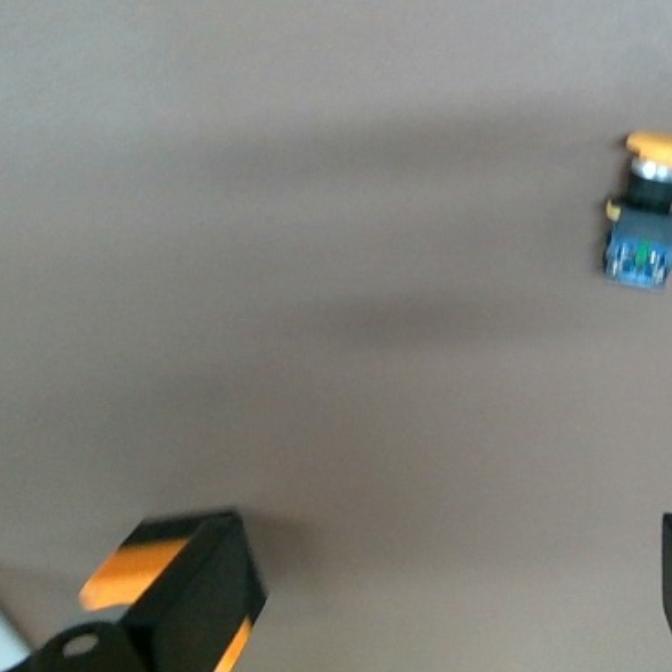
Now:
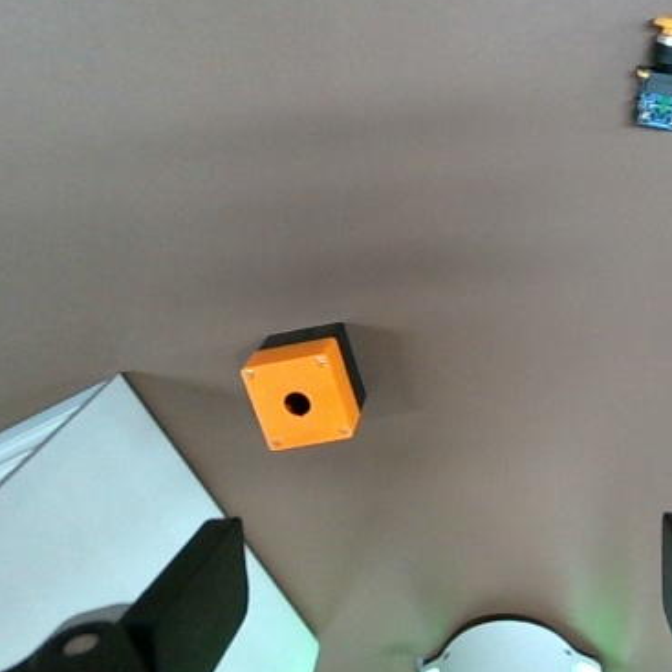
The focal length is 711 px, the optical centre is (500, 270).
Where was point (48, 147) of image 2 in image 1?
out of view
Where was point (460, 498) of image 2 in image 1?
out of view
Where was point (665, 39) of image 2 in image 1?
[643, 166]
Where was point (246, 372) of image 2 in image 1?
[90, 588]
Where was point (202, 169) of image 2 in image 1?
[49, 317]
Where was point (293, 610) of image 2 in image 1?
out of view
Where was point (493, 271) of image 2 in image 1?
[423, 452]
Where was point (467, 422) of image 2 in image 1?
[397, 632]
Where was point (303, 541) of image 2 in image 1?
out of view
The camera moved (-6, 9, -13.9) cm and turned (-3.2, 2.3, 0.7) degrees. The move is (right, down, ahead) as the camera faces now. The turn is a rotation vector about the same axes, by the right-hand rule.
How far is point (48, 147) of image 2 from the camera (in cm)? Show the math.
In image 1: out of view, so can't triangulate
Depth ≈ 56.4 cm
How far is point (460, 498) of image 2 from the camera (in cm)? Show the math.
In image 1: out of view, so can't triangulate
Depth ≈ 67.3 cm
